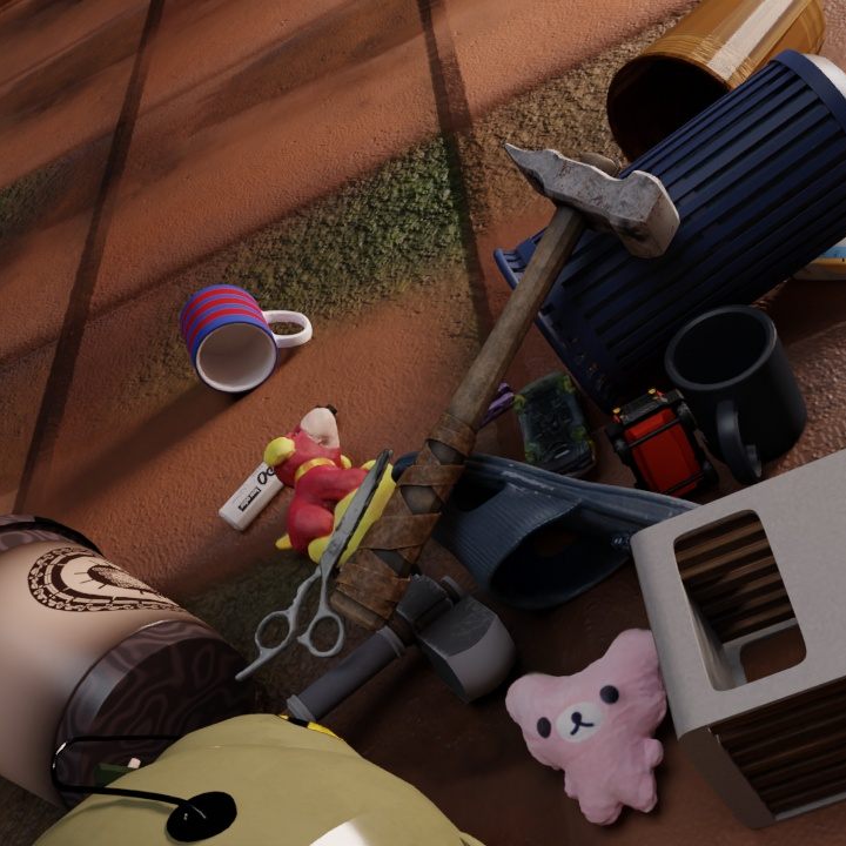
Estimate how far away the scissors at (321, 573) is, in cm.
68.8
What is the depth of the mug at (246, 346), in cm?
100.3
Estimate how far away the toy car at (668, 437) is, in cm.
66.7
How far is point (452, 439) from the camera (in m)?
0.624
